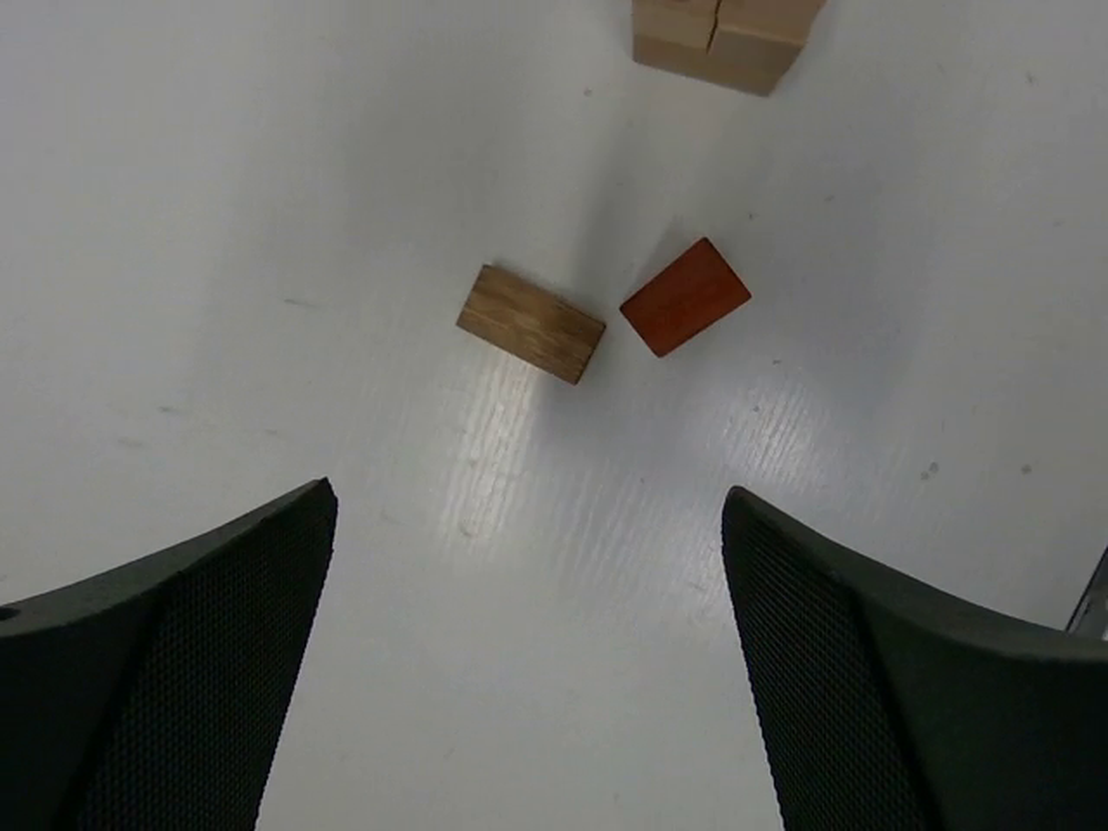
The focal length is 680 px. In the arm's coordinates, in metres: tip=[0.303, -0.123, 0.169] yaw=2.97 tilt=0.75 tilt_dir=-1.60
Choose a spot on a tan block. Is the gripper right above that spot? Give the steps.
Tan block: pixel (534, 326)
Going straight down, the gripper lands at: (587, 408)
Gap right in the image ~ -0.022 m
Gap up in the image ~ 0.037 m
Image right, in the arm's axes = (cos(yaw), sin(yaw)) = (cos(2.97), sin(2.97)) = (-0.985, 0.171)
Image up, in the arm's axes = (-sin(yaw), cos(yaw)) = (-0.171, -0.985)
Move = gap right * image right + gap up * image up = -0.022 * (-0.985, 0.171) + 0.037 * (-0.171, -0.985) = (0.015, -0.040) m
Target = tip + move = (0.303, -0.123) + (0.015, -0.040) = (0.318, -0.163) m
Distance to move = sqrt(0.015**2 + (-0.040)**2) = 0.043 m
Lined up (within 0.02 m)? 0.043 >= 0.02, so no
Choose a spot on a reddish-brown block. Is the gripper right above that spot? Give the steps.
Reddish-brown block: pixel (688, 296)
Going straight down, the gripper lands at: (587, 408)
Gap right in the image ~ 0.042 m
Gap up in the image ~ 0.050 m
Image right, in the arm's axes = (cos(yaw), sin(yaw)) = (cos(2.97), sin(2.97)) = (-0.985, 0.171)
Image up, in the arm's axes = (-sin(yaw), cos(yaw)) = (-0.171, -0.985)
Move = gap right * image right + gap up * image up = 0.042 * (-0.985, 0.171) + 0.050 * (-0.171, -0.985) = (-0.050, -0.042) m
Target = tip + move = (0.303, -0.123) + (-0.050, -0.042) = (0.253, -0.165) m
Distance to move = sqrt((-0.050)**2 + (-0.042)**2) = 0.065 m
Lined up (within 0.02 m)? 0.065 >= 0.02, so no
